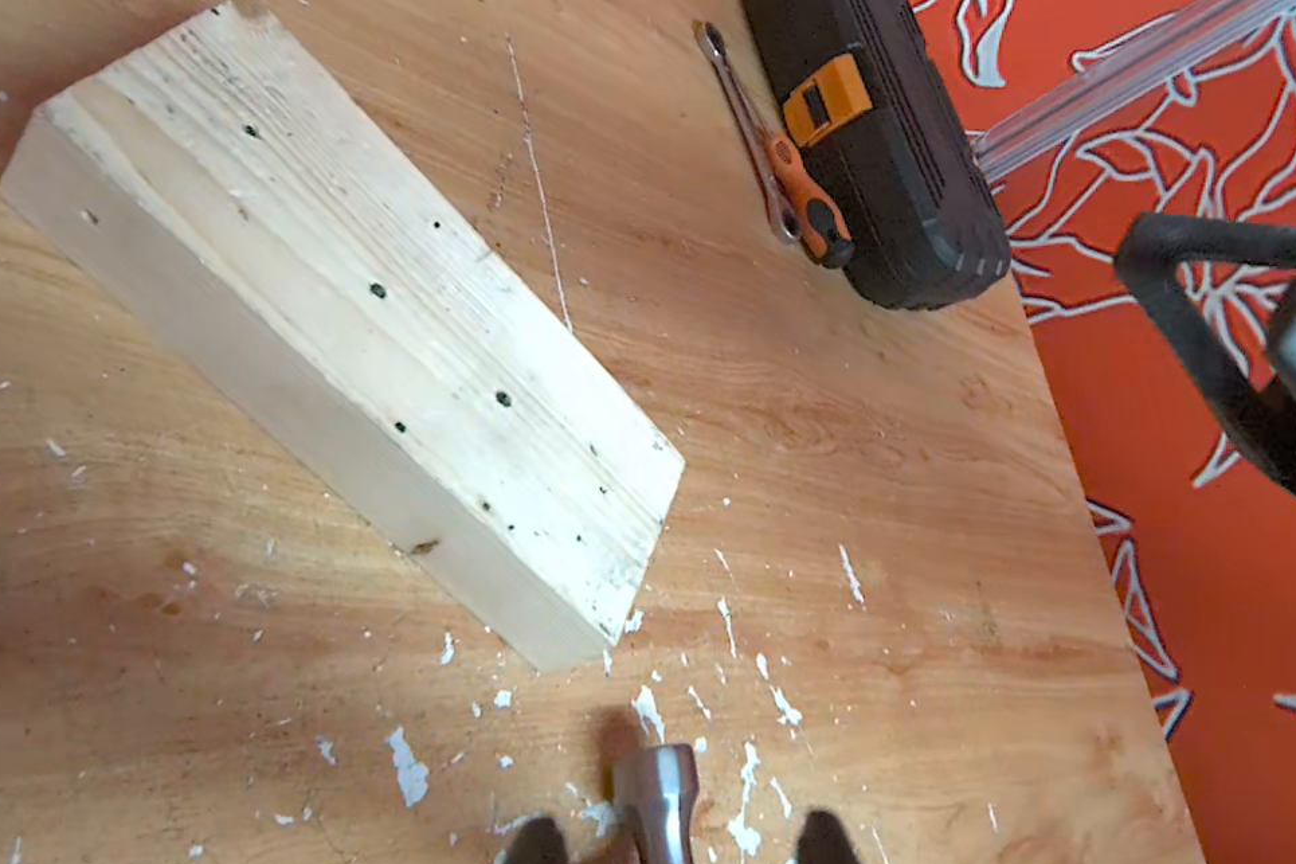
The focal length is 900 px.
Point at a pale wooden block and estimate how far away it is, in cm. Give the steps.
Pixel: (206, 171)
Edges: (102, 72), (643, 577)
Size in the image = √((643 - 102)² + (577 - 72)²) = 740 px
Physical size ≈ 19.8 cm
Distance from the camera = focal length · physical size / size in the image = 900 · 19.8 / 740 = 24.1 cm
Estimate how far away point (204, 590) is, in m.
0.233
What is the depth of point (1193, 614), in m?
0.759
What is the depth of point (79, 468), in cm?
22.4
